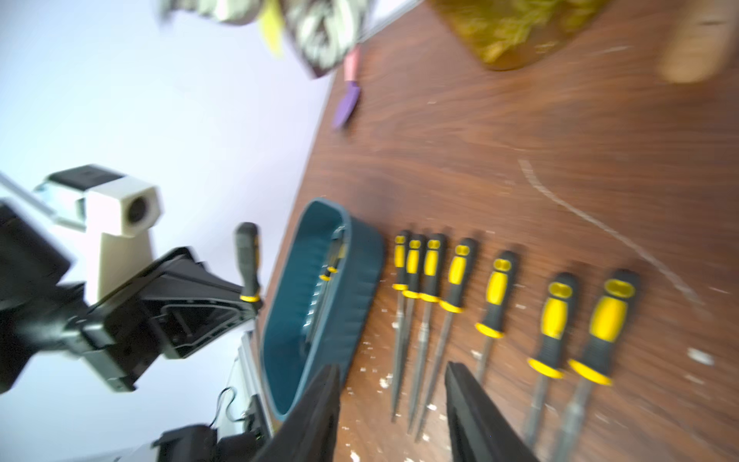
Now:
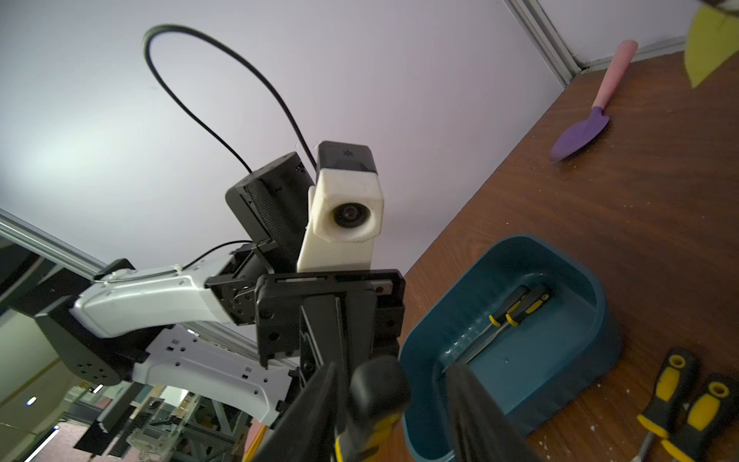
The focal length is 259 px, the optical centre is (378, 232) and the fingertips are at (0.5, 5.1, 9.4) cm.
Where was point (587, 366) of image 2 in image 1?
[362, 271]
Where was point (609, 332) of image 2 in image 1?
[369, 241]
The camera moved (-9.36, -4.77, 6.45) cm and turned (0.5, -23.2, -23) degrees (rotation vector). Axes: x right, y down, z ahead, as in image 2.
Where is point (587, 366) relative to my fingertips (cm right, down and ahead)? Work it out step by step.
Match in image 1: (362, 271)
Lens distortion: small
Without the rotation = (362, 271) rotated by (-0.5, 23.2, 23) degrees = (452, 287)
Parallax in x = 452 − 587 = -135 px
Pixels from centre = 452 − 378 = 74 px
Depth = (focal length × move right − pixels from centre × move ahead) ÷ parallax = (259 × (-9.36) − 74 × 6.45) ÷ (-135) = (-2424.24 − 477.3) ÷ (-135) = -2901.54 ÷ (-135) = 21.5 cm
Right of the camera ≈ 17.4 cm
Down from the camera ≈ 10.4 cm
From the fingertips = (right, down, depth) − fingertips = (17.4, 10.4, 21.5) − (0.5, 5.1, 9.4) = (16.9, 5.3, 12.1) cm
Would closing now pinch that exact spot? no
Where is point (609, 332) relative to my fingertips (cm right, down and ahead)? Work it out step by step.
Match in image 1: (369, 241)
Lens distortion: small
Without the rotation = (369, 241) rotated by (-0.5, 23.2, 23) degrees = (472, 261)
Parallax in x = 472 − 609 = -137 px
Pixels from centre = 472 − 378 = 94 px
Depth = (focal length × move right − pixels from centre × move ahead) ÷ parallax = (259 × (-9.36) − 94 × 6.45) ÷ (-137) = (-2424.24 − 606.3) ÷ (-137) = -3030.54 ÷ (-137) = 22.1 cm
Right of the camera ≈ 19.8 cm
Down from the camera ≈ 7.9 cm
From the fingertips = (right, down, depth) − fingertips = (19.8, 7.9, 22.1) − (0.5, 5.1, 9.4) = (19.3, 2.8, 12.7) cm
Would closing now pinch that exact spot? no
